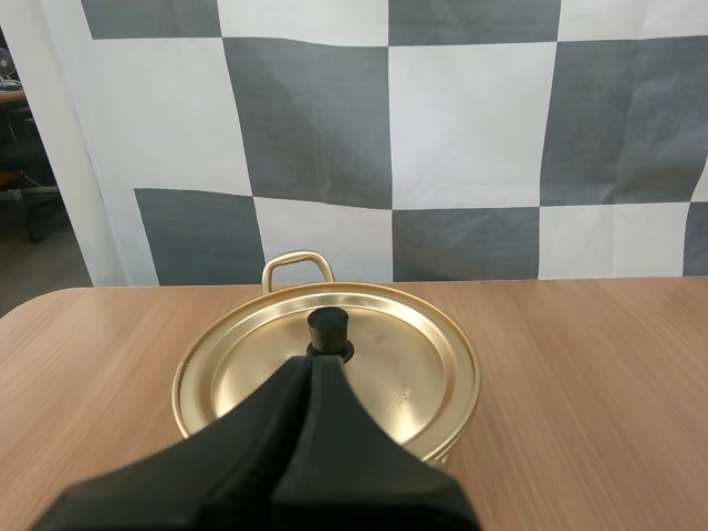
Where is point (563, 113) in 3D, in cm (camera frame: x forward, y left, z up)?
(42.1, -19.9, 15.0)

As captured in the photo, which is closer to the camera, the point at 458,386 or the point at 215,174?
the point at 458,386

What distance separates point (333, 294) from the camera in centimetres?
31.3

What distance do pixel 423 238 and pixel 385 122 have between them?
12.4 centimetres

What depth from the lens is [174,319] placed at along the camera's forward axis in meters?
0.418

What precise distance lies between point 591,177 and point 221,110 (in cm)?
38.6

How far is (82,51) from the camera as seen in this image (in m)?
0.439

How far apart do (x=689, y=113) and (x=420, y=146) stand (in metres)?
0.261

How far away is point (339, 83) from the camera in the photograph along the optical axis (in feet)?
1.369

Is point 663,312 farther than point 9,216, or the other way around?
point 9,216

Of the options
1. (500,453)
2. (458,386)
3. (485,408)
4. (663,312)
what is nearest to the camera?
(458,386)

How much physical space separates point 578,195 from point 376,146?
0.217 metres

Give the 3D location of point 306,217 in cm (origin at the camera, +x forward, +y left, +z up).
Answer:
(47.1, 6.0, 5.2)

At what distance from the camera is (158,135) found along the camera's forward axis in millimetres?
466

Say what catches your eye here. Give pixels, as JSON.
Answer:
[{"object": "matt black knob", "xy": [329, 328]}]

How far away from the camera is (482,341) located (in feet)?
1.227

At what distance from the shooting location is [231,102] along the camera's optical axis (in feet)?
1.416

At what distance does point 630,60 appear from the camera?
0.403m
